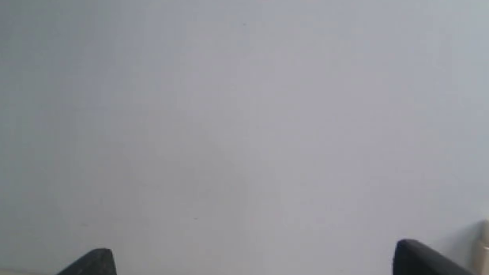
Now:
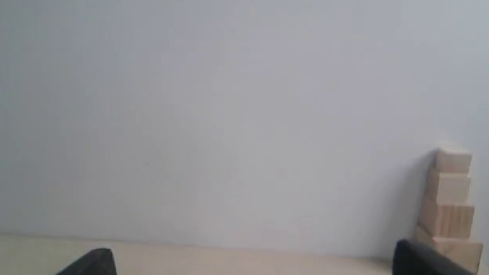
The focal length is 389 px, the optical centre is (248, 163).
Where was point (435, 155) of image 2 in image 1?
[482, 227]
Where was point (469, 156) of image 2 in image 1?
out of view
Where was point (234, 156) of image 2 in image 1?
[277, 215]
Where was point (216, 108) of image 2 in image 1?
[262, 169]
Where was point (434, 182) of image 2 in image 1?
[480, 255]
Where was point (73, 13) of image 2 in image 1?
[141, 82]
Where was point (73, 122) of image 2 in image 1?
[132, 176]
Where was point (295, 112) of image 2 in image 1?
[337, 177]
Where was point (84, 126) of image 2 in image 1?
[142, 180]
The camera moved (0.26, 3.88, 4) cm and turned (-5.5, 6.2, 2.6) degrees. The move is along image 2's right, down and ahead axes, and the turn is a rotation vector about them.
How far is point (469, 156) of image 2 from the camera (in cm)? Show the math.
In image 1: out of view, so can't triangulate
Depth by eye ≈ 63.9 cm
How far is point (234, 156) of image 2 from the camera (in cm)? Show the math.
In image 1: (277, 215)
Lens distortion: small
Corrected for the turn = (277, 215) rotated by (5.5, -6.2, -2.6) degrees = (236, 177)
Disparity in y = 177 − 156 = 21 px
Pixels from centre = 177 − 163 = 14 px
Depth = (focal length × move down − pixels from centre × move ahead) / disparity = (389 × 3.88 − 14 × 4) / 21 = (1509.32 − 56) / 21 = 1453.32 / 21 = 69.2 cm
